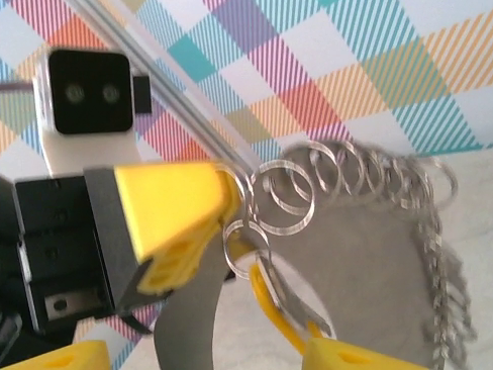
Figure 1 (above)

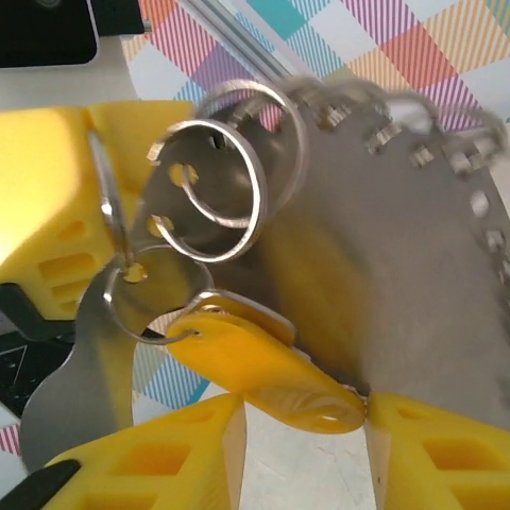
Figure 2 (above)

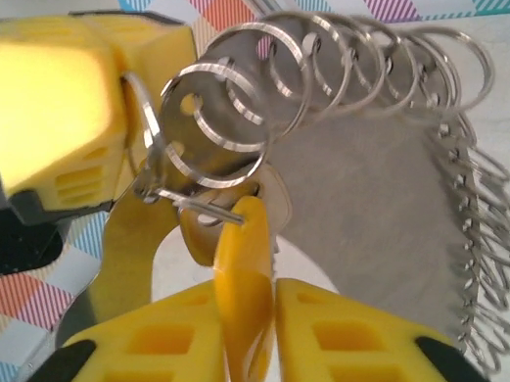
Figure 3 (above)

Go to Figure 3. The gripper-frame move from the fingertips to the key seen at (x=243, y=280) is 0.1in left, 0.7in up and 0.5in back.
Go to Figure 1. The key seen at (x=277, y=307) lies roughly 1.3in from the fingertips.
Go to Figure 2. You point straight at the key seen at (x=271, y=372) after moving 0.3in left and 0.6in up.
